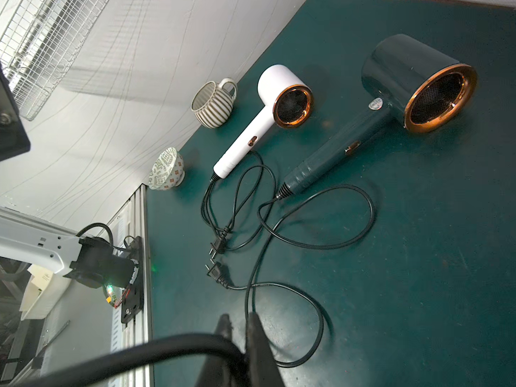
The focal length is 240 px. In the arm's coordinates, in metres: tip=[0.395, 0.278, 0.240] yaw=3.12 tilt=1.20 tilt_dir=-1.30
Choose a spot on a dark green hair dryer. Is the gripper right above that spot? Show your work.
Dark green hair dryer: at (422, 85)
Spot straight below the gripper: (370, 363)
Gap right in the image ≈ 0.140 m
Gap up in the image ≈ 0.226 m
Image right, in the arm's axes = (cos(yaw), sin(yaw)) = (cos(3.12), sin(3.12)) = (-1.000, 0.022)
Image up, in the arm's axes = (-sin(yaw), cos(yaw)) = (-0.022, -1.000)
Move = gap right × image right + gap up × image up = 0.140 × (-1.000, 0.022) + 0.226 × (-0.022, -1.000) = (-0.145, -0.223) m
Goal = tip + move = (0.395, 0.278) + (-0.145, -0.223) = (0.250, 0.055) m
Distance to move = √((-0.145)² + (-0.223)²) = 0.266 m
Lined up (within 0.02 m)? 0.266 ≥ 0.02, so no
